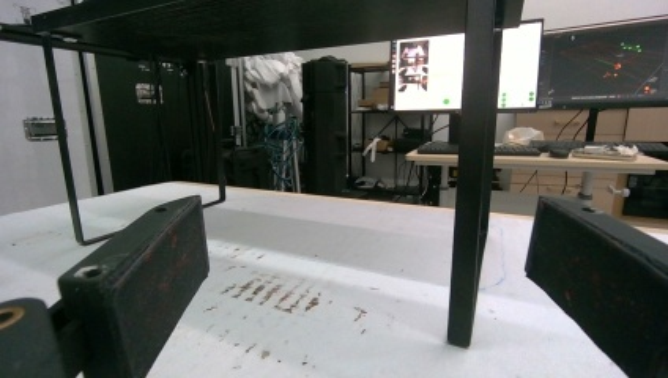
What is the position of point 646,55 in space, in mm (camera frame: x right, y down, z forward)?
(1130, -477, 1230)

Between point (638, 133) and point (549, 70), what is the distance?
1.040 meters

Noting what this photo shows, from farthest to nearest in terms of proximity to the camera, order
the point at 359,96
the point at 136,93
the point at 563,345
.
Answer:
the point at 359,96 > the point at 136,93 > the point at 563,345

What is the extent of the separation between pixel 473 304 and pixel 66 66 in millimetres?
2060

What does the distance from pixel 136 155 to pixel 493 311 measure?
207.0cm

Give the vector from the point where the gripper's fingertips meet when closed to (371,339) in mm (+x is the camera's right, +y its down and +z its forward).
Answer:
(12, 80, 82)

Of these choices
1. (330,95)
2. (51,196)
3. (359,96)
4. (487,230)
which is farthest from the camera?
(359,96)

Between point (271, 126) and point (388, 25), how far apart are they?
2.290 metres

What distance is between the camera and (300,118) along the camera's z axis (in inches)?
112.57

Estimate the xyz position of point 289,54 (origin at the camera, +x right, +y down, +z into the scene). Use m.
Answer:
(-0.392, -1.168, 2.989)

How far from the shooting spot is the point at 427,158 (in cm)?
127.7

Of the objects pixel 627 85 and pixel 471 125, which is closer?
pixel 471 125

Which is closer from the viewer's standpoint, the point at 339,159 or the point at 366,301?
the point at 366,301

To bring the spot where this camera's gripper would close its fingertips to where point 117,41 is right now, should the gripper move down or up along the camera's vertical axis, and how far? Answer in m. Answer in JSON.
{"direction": "up", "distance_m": 0.156}

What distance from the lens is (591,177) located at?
1350 mm

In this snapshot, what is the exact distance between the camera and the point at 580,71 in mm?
1339

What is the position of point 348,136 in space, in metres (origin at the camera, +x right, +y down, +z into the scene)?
(0.122, -0.419, 2.783)

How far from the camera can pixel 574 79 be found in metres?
1.351

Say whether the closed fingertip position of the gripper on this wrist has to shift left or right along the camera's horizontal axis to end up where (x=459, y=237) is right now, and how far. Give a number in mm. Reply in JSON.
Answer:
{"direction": "right", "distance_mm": 54}

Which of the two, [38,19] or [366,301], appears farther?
[38,19]

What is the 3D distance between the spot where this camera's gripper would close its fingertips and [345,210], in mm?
348

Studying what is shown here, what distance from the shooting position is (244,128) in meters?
2.619

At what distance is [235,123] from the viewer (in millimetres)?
2553

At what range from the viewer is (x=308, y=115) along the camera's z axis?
8.468ft

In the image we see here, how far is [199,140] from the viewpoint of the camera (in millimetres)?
1395

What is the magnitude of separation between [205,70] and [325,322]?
135.3 cm

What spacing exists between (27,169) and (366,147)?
2.465 metres
